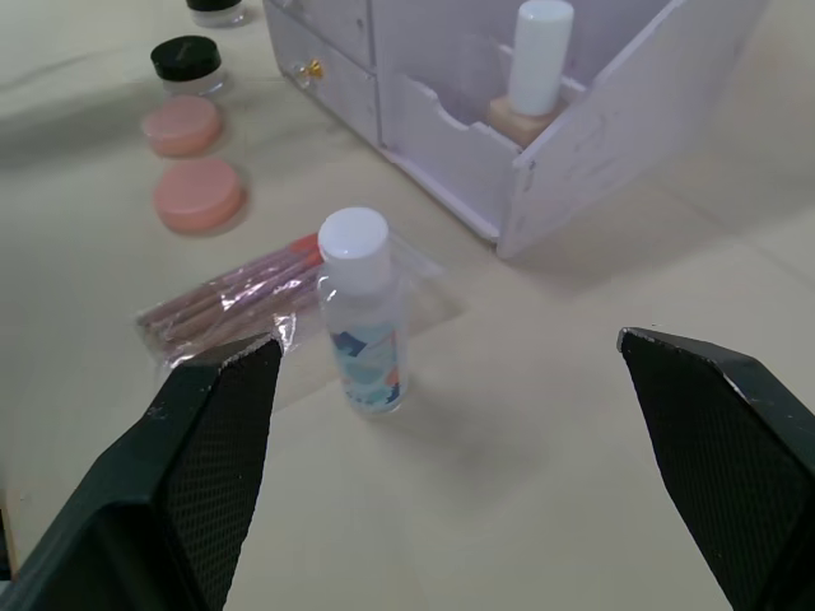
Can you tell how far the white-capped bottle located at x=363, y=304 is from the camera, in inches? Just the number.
6.5
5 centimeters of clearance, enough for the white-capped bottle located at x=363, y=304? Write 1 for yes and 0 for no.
1
